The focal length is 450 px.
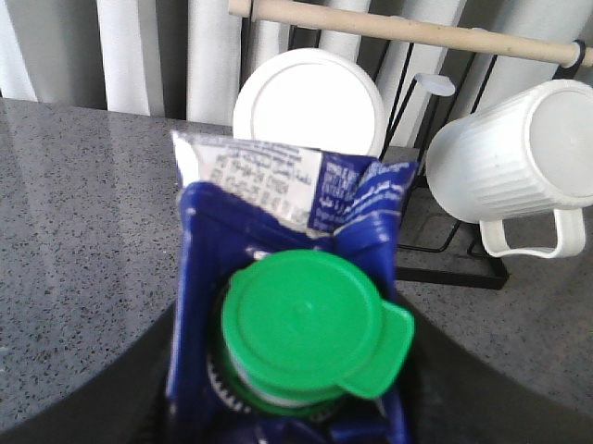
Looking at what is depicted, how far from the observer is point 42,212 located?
0.359 m

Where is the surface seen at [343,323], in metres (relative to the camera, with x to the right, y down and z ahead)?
(0.008, 0.021, 0.078)

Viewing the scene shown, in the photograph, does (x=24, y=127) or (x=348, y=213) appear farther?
(x=24, y=127)

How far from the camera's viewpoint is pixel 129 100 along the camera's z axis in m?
0.478

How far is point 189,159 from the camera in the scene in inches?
3.57

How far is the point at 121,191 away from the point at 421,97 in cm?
31.3

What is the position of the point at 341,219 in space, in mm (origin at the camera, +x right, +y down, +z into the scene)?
(10, 4, 98)

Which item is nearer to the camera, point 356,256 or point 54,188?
point 356,256

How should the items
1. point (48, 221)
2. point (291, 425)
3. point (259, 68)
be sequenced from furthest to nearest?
point (48, 221) > point (259, 68) > point (291, 425)

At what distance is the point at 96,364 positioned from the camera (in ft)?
0.891

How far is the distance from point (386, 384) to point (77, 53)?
0.493 metres

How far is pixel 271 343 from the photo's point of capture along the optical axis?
0.250 feet

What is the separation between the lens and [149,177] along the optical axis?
412 mm

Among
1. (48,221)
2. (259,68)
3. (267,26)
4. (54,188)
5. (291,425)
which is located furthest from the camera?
(267,26)

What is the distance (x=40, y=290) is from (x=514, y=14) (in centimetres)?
46.9

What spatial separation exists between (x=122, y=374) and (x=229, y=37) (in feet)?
1.318

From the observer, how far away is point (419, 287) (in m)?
0.356

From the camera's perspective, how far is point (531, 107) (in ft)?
0.841

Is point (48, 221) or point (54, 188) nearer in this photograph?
point (48, 221)

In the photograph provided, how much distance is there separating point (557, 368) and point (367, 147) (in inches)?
8.61

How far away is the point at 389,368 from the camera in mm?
75

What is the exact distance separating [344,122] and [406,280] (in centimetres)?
16.5

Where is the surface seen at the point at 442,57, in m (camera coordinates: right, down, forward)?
(0.144, -0.143, 0.455)
